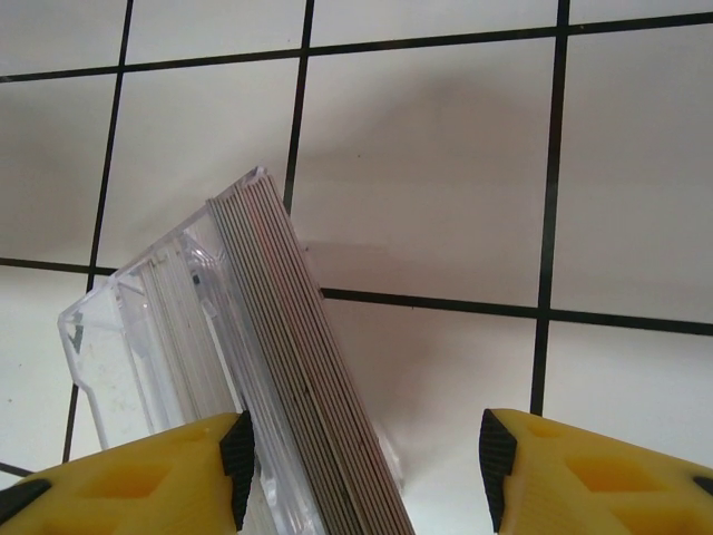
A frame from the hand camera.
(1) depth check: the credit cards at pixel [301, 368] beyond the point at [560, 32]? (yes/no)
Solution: No.
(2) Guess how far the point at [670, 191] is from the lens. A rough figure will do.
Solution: 14 cm.
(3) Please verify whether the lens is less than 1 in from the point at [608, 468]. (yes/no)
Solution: No.
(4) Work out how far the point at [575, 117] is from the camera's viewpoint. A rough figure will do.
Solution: 15 cm.
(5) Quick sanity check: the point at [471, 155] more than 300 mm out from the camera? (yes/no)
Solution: No.
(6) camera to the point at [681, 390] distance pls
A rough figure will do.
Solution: 13 cm.
